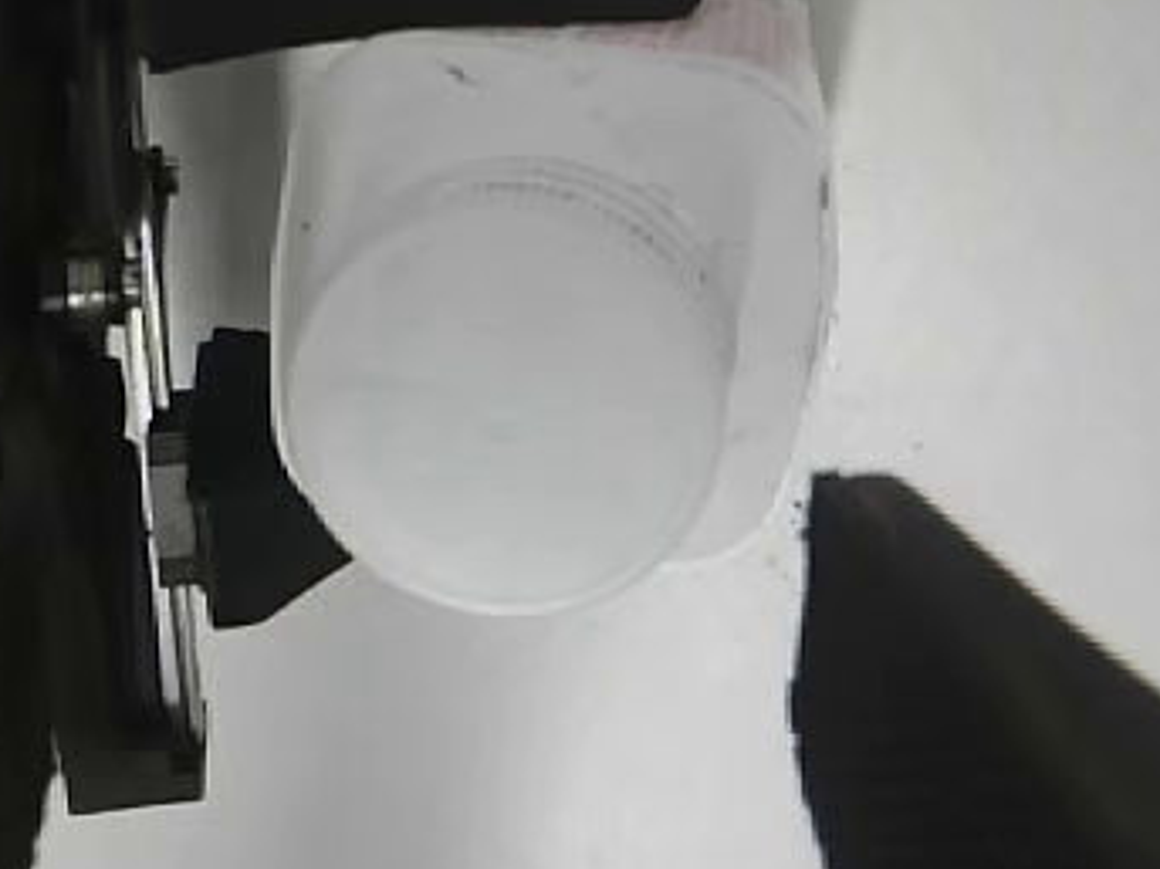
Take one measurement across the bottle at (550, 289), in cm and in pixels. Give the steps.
True size ~ 5.7 cm
Opposite edges: (536, 31), (568, 605)
Size in the image = sqrt((568 - 536)**2 + (605 - 31)**2) = 575 px
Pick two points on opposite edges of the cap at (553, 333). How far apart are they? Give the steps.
True size ~ 5.8 cm
Opposite edges: (541, 32), (564, 609)
Size in the image = sqrt((564 - 541)**2 + (609 - 32)**2) = 577 px
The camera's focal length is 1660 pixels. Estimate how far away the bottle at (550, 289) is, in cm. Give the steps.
Depth = focal length * true size / size in the image = 1660 * 5.7 / 575 = 16.5 cm
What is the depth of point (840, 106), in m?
0.26
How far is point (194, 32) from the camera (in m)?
0.19
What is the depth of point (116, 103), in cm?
19.3
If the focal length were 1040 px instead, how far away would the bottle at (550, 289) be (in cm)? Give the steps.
Depth = focal length * true size / size in the image = 1040 * 5.7 / 575 = 10.3 cm
